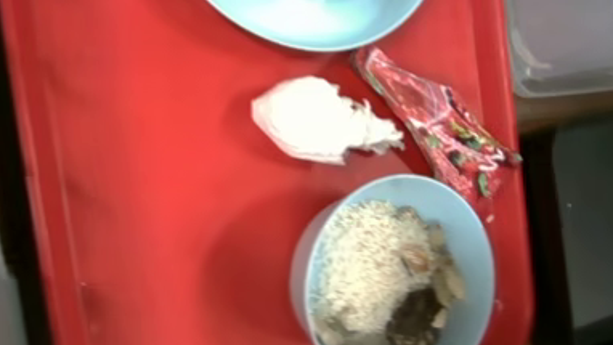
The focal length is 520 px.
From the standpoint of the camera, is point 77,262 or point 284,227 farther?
point 284,227

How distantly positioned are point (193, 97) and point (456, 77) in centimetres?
18.0

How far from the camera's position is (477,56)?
370 millimetres

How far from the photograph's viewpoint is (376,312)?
30.6 cm

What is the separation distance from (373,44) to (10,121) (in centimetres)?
21.2

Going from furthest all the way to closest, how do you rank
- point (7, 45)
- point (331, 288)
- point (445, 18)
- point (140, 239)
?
point (445, 18) > point (331, 288) > point (140, 239) > point (7, 45)

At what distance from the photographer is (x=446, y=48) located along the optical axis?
0.360m

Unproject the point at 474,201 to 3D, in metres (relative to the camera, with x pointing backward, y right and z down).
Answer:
(-0.353, 0.109, 0.020)

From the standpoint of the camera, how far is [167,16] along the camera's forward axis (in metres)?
0.280

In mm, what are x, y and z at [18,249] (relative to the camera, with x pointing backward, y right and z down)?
(-240, -141, 37)

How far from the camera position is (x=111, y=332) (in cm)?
25.6

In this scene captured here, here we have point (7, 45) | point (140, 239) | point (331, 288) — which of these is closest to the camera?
point (7, 45)

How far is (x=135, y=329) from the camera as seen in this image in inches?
10.27

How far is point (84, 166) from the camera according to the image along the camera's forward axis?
25.6cm

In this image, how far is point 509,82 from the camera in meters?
0.363

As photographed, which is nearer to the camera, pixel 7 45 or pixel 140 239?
pixel 7 45

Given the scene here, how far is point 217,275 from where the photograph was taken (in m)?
0.282

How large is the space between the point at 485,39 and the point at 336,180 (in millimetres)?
147

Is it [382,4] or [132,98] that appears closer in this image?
[132,98]

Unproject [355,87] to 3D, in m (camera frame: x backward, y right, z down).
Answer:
(-0.326, 0.029, -0.051)

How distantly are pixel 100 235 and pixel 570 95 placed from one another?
340mm

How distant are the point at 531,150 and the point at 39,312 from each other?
1.028 feet

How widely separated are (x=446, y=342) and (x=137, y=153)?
203 mm
